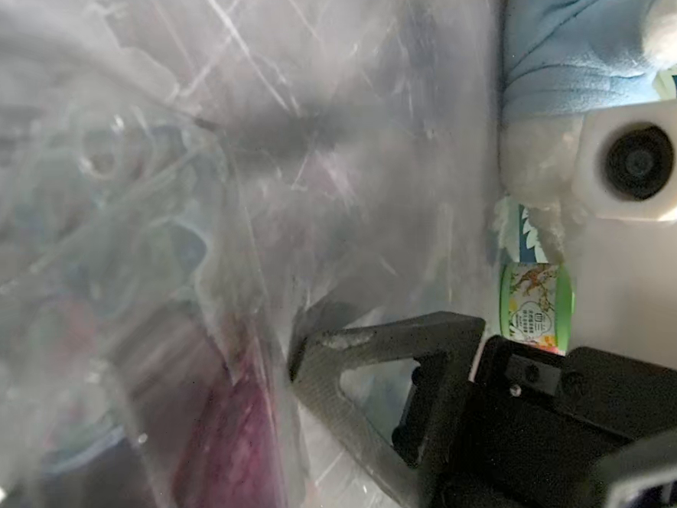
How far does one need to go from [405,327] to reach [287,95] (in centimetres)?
7.3

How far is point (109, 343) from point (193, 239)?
0.025 metres

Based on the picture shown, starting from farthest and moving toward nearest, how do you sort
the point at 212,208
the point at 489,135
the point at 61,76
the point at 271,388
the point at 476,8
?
the point at 489,135, the point at 476,8, the point at 271,388, the point at 212,208, the point at 61,76

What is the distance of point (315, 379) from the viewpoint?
140mm

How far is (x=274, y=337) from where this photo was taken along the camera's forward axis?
126 millimetres

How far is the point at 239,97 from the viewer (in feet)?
0.362

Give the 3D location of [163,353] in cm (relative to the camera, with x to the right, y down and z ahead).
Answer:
(-3.2, 1.7, 9.5)

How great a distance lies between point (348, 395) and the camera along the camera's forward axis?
0.493 feet

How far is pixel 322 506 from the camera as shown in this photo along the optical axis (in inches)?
5.94

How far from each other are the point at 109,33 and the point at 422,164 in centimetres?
15.3

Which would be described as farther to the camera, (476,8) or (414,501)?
(476,8)

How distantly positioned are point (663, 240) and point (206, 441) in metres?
0.134

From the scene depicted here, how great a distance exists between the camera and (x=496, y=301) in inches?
15.96

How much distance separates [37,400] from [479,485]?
5.21 inches

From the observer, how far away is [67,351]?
0.078 metres

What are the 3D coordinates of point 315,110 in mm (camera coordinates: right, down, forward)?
(-6, -36, 139)

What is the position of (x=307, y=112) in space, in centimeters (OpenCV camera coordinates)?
(-0.8, -3.5, 13.5)

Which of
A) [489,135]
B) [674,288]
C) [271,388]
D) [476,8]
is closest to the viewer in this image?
[271,388]

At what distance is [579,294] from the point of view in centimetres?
16.7

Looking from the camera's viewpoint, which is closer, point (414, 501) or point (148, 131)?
point (148, 131)

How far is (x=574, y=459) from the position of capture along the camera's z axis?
14.4 centimetres

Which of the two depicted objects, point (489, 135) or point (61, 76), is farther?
point (489, 135)
